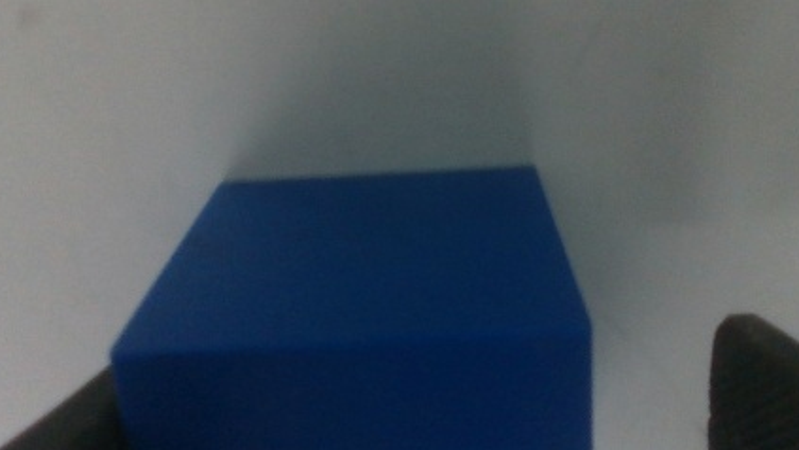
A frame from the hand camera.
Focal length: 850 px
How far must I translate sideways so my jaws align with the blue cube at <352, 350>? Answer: 1.2 cm to the left
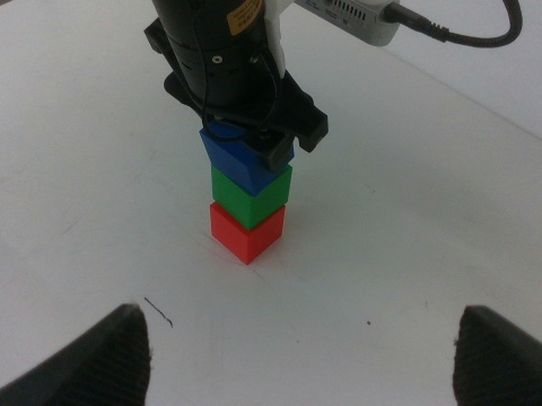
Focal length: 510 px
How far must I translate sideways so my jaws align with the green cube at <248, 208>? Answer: 3.2 cm to the left
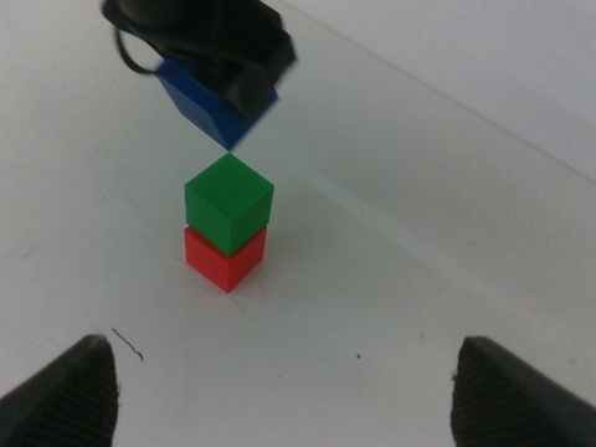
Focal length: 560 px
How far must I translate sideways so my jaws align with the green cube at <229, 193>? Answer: 3.0 cm to the left
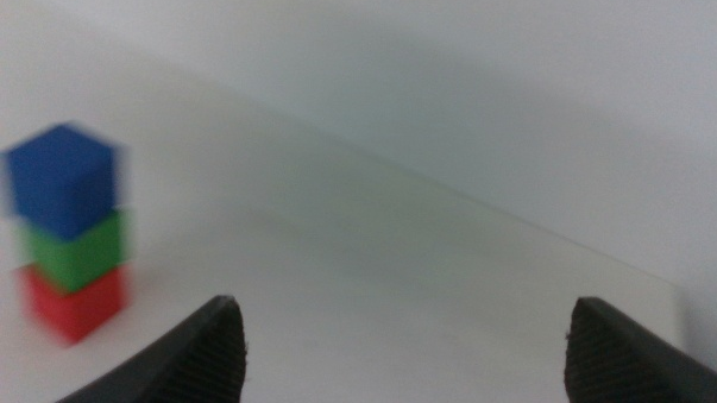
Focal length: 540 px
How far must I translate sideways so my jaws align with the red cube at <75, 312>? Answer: 23.0 cm to the left
